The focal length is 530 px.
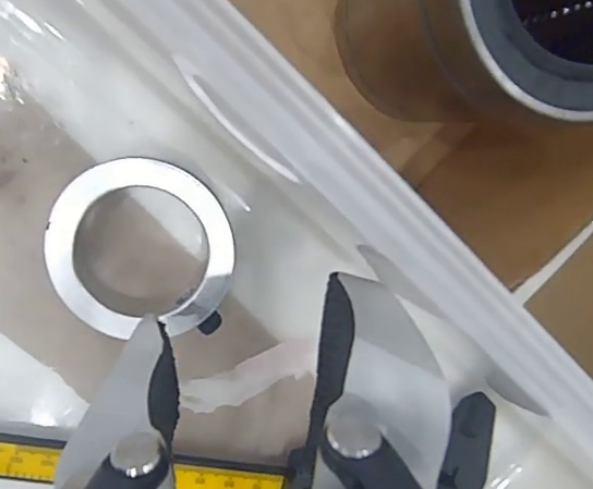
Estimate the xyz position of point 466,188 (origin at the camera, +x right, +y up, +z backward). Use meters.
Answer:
(0.045, 0.014, -0.147)

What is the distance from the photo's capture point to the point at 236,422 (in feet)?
0.558

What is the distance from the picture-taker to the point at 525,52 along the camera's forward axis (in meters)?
0.090

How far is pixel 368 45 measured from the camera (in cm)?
12.8

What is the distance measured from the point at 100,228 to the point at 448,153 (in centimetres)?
10.4

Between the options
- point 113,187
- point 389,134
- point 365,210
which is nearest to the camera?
point 365,210

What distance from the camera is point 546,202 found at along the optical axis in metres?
0.120

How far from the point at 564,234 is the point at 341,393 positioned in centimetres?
5.6

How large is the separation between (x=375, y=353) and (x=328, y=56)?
9.0 centimetres

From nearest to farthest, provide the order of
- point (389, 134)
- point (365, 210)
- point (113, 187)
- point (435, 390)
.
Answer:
1. point (365, 210)
2. point (435, 390)
3. point (113, 187)
4. point (389, 134)

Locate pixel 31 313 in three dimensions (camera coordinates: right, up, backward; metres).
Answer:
(-0.079, -0.020, -0.149)

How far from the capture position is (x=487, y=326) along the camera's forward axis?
0.240 feet

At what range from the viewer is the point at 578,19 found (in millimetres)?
112

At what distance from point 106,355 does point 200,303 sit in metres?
0.040

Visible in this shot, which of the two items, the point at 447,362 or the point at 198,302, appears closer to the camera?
the point at 198,302

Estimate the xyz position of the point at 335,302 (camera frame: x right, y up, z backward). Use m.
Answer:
(0.009, -0.013, -0.114)

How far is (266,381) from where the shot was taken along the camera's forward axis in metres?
0.169

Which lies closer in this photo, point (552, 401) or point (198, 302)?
point (552, 401)

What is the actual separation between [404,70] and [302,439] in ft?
0.401

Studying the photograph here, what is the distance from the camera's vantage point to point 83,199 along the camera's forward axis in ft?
0.428

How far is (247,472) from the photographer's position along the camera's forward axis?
0.168 metres

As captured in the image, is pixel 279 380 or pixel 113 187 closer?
pixel 113 187

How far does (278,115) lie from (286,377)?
0.404 feet
